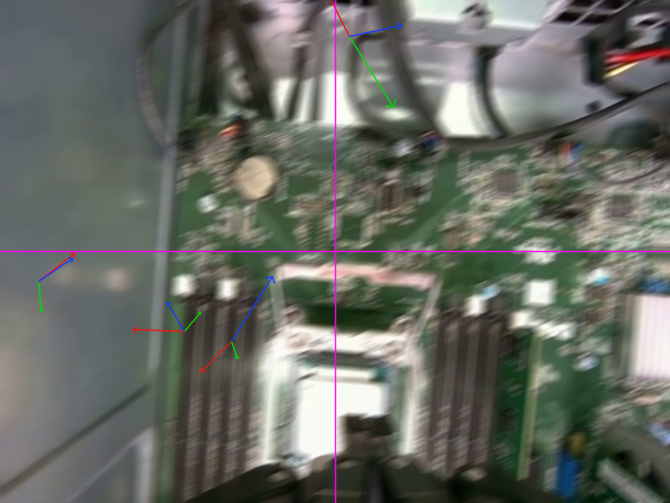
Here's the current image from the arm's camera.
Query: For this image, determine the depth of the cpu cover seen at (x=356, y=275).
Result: 0.206 m
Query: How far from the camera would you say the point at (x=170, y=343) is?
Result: 0.207 m
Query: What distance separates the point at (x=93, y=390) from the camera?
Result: 0.153 m
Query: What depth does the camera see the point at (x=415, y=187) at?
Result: 0.197 m
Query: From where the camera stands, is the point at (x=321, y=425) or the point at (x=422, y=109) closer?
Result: the point at (x=422, y=109)
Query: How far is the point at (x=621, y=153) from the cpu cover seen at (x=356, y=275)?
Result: 0.145 m
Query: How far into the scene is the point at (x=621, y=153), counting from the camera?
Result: 0.204 m
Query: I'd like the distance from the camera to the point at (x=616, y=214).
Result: 0.204 m
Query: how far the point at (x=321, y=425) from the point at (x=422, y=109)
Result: 0.150 m
